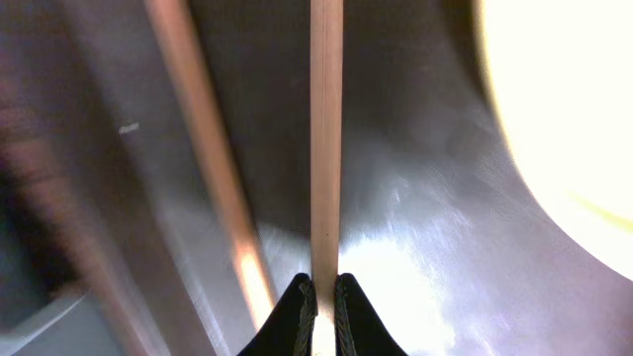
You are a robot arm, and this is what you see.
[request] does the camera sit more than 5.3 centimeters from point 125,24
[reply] Yes.
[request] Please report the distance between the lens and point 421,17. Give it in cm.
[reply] 8.6
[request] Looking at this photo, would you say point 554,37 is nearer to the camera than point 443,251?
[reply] Yes.
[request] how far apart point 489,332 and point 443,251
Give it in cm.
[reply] 4.1
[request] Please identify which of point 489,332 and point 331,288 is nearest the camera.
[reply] point 331,288
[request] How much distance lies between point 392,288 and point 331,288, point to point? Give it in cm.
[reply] 3.3
